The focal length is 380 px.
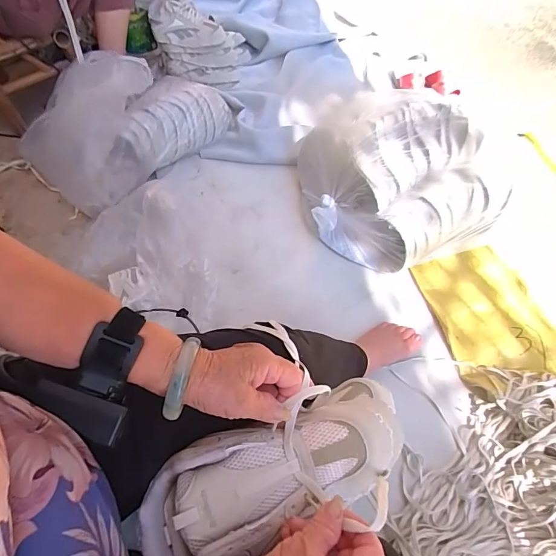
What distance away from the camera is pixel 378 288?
85.5 centimetres

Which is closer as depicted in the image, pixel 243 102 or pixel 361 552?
pixel 361 552

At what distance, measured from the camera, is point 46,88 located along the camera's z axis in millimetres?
1291

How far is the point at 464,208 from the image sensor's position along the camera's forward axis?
825mm

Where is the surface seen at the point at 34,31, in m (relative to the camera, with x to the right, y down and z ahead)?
(-0.619, -0.627, 0.954)

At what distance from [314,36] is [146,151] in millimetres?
781

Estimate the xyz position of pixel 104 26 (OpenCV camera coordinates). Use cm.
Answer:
(-49.8, -72.2, 107.8)

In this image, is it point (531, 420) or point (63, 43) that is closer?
point (531, 420)

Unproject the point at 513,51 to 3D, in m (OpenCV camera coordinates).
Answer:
(0.916, -0.883, 1.463)

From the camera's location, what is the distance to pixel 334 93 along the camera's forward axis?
1.254m

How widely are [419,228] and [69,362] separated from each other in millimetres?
721

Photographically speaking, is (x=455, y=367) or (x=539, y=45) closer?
(x=455, y=367)

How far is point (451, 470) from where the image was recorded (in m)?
0.670

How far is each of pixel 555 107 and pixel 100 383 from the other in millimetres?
1564

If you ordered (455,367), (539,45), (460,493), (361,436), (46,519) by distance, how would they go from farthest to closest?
1. (539,45)
2. (455,367)
3. (460,493)
4. (361,436)
5. (46,519)

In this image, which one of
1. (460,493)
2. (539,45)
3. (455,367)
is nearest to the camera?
(460,493)

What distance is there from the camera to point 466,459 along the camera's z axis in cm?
67.7

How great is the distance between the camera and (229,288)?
872 millimetres

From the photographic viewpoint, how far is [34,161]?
102.4 centimetres

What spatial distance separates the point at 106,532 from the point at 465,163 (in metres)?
0.861

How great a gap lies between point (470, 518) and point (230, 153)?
3.265 feet

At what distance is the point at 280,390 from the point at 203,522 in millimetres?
122

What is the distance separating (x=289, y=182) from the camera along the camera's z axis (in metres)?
1.030
